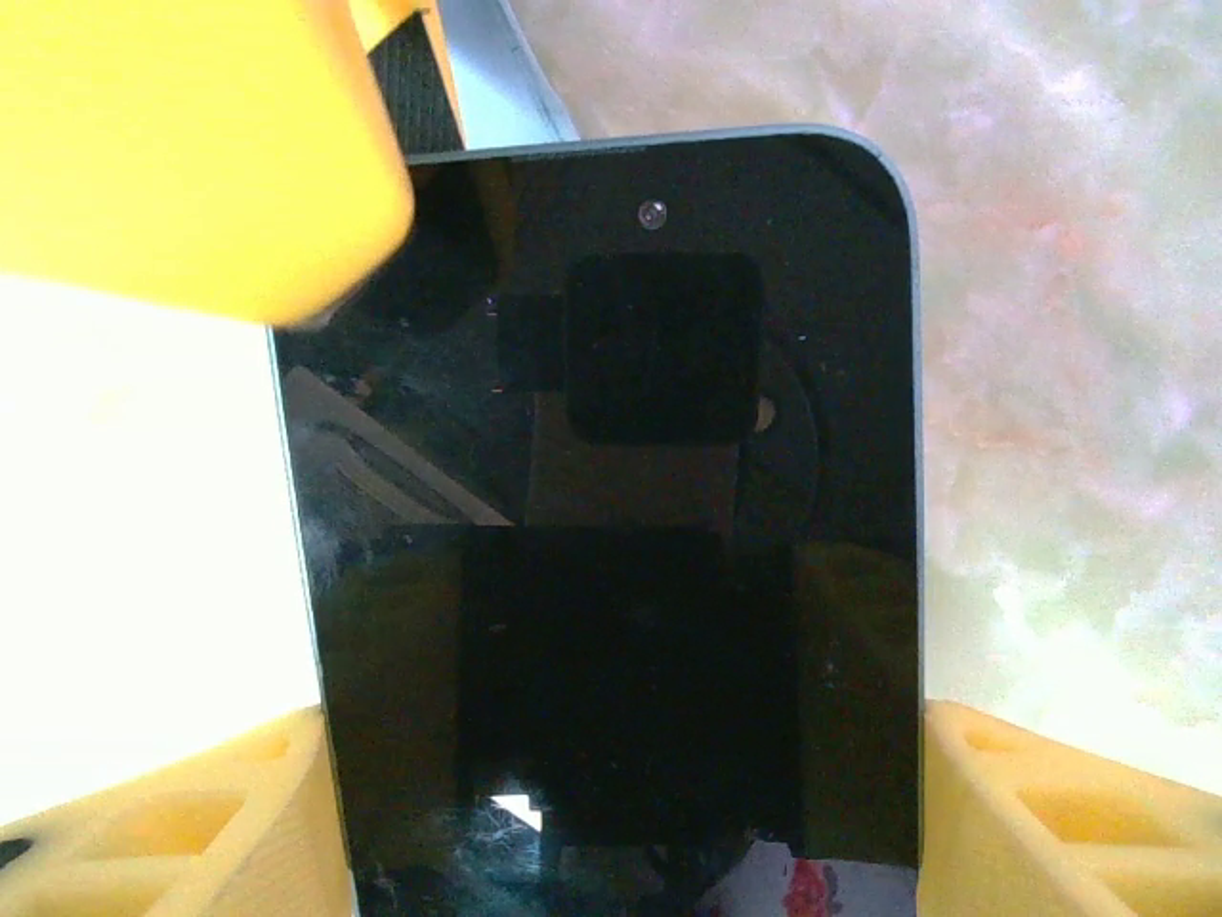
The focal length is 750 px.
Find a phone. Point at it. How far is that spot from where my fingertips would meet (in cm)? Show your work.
Where the fingertips would meet: at (630, 750), depth: about 9.3 cm
Phone: at (600, 438), depth: about 8.2 cm
Ahead = object depth - fingertip depth = 8.2 - 9.3 = -1.1 cm
Right of the fingertips: about -0.3 cm
Down from the fingertips: about -3.9 cm
Straight-line distance = sqrt(ahead^2 + right^2 + down^2) = sqrt((-1.1)^2 + (-0.3)^2 + (-3.9)^2) = 4.1 cm
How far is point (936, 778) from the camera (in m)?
0.081
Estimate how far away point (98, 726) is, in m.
0.182
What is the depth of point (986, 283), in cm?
18.0
